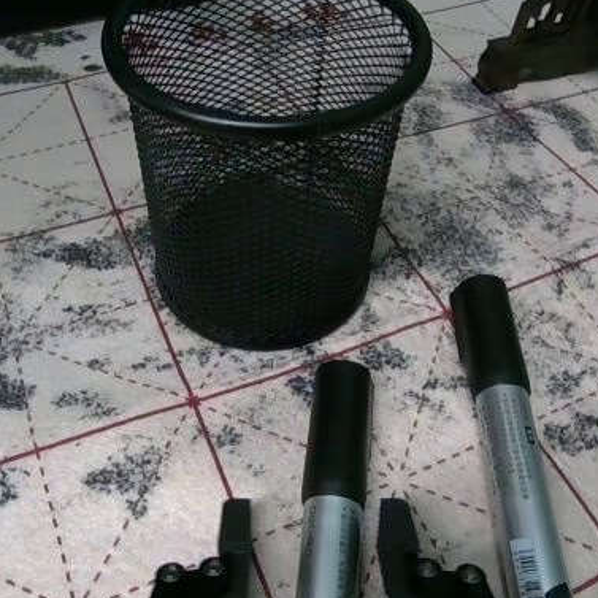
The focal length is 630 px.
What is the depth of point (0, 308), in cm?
22.6
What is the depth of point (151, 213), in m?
0.197
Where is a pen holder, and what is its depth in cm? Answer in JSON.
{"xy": [265, 183], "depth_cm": 16.2}
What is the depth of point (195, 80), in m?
0.214
